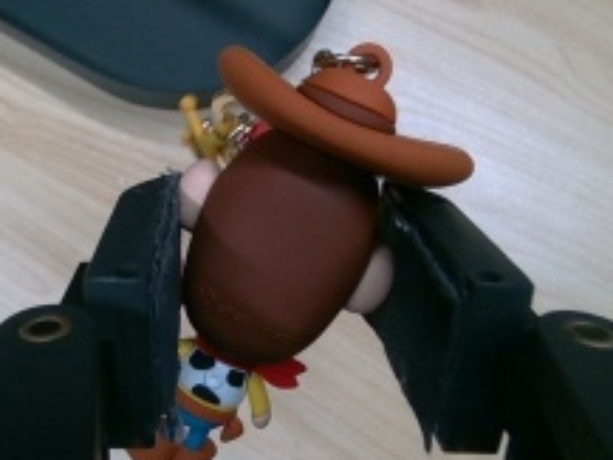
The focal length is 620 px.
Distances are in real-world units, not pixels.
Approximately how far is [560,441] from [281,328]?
4.0 centimetres

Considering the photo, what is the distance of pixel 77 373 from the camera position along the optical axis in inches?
2.41

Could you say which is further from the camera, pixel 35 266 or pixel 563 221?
pixel 563 221

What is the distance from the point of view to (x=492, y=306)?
0.077 metres

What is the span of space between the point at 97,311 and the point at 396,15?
273mm

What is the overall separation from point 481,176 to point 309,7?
11.7 cm

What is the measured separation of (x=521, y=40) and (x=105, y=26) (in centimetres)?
20.5

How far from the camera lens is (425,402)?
0.282 feet

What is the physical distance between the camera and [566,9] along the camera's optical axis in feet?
1.065

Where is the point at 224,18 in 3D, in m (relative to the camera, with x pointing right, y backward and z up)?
(-0.040, -0.291, 0.103)

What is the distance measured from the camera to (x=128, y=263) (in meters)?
0.074

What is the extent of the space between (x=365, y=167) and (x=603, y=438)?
0.046 m

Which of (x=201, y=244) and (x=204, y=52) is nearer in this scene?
(x=201, y=244)

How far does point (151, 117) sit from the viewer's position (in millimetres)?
284

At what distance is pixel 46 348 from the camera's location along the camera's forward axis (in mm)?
64

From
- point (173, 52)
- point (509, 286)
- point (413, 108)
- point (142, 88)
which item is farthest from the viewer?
point (413, 108)

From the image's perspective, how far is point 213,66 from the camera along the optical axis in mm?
289

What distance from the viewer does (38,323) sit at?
69 millimetres

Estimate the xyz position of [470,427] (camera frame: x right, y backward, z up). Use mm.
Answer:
(21, -83, -25)

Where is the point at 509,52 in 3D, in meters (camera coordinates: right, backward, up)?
(0.100, -0.317, 0.089)

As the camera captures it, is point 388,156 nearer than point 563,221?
Yes

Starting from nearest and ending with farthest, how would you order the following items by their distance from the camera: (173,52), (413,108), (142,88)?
(142,88)
(173,52)
(413,108)

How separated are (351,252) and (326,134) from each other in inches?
0.72
